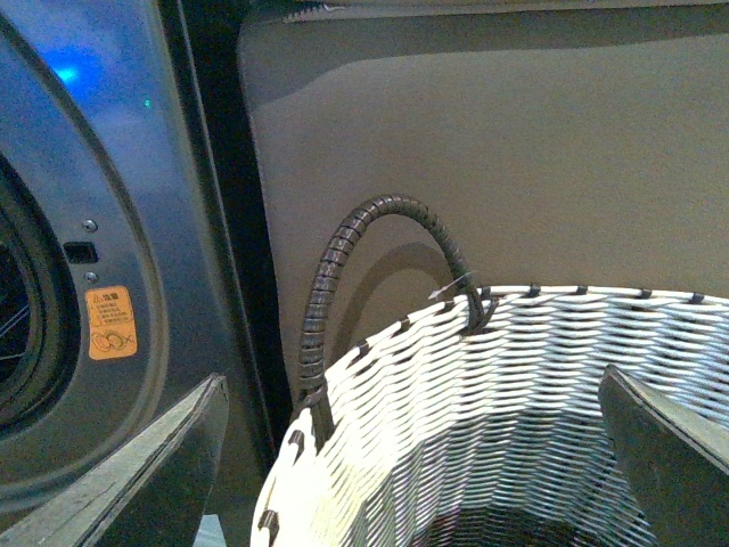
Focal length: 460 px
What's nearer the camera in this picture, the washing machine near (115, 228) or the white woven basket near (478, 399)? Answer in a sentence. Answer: Out of the washing machine near (115, 228) and the white woven basket near (478, 399), closest to the camera is the washing machine.
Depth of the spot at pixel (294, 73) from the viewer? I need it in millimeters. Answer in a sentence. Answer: In camera coordinates, the spot at pixel (294, 73) has a depth of 258 mm.
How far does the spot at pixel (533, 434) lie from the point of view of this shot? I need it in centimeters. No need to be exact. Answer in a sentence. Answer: The spot at pixel (533, 434) appears at a camera distance of 37 cm.
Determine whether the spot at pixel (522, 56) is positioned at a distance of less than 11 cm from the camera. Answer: No
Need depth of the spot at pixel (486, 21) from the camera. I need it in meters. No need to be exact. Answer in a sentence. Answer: The distance between the lens and the spot at pixel (486, 21) is 0.24 m.
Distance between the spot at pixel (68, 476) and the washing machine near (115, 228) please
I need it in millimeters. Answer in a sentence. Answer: Between the spot at pixel (68, 476) and the washing machine near (115, 228), the distance is 259 mm.
